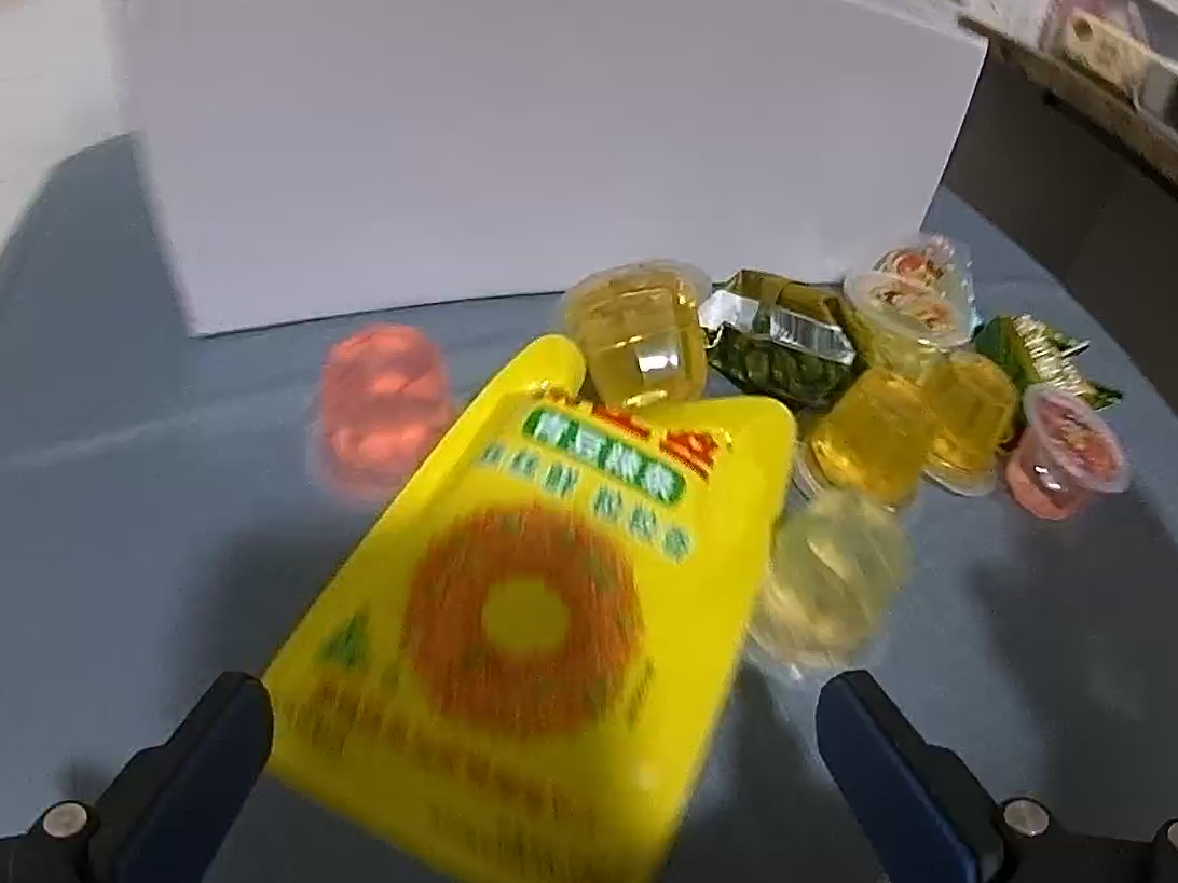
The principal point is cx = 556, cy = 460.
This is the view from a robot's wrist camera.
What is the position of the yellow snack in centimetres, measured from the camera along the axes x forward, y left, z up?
(12.4, 0.8, -3.6)
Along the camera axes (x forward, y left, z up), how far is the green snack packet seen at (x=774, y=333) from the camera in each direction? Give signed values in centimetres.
(17.9, -6.4, 4.4)
